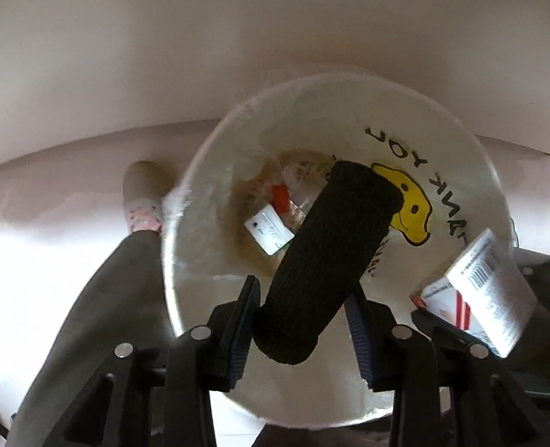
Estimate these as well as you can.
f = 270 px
For this image, determine the depth of the point at (316, 412). In inches, please. Format: JSON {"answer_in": 6.7}
Length of the straight line joining the point at (233, 32) and the point at (329, 367)? In inches, please. Format: JSON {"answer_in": 12.9}
Order the point at (487, 217) and the point at (411, 286) by distance to the camera: which is closest? Format: JSON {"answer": "point at (487, 217)"}
Please report the distance between the lens and the point at (329, 367). In inches, please. Format: JSON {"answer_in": 8.8}
Which object has the greater depth, the point at (111, 69) or the point at (109, 43)? Format: JSON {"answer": "point at (111, 69)"}
